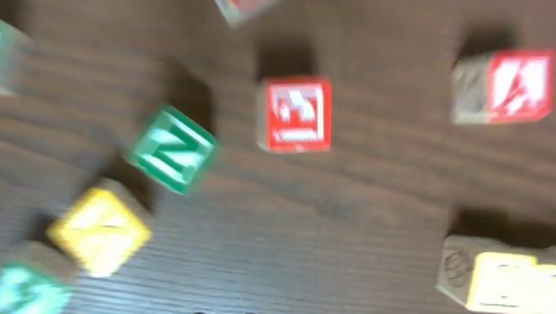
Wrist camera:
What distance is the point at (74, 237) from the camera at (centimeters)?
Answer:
19.0
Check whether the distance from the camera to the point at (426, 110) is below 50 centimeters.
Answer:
yes
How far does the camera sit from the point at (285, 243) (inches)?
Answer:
9.5
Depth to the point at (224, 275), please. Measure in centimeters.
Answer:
23.7
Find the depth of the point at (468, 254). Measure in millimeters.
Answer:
239
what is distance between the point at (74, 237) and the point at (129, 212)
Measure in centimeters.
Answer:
2.6
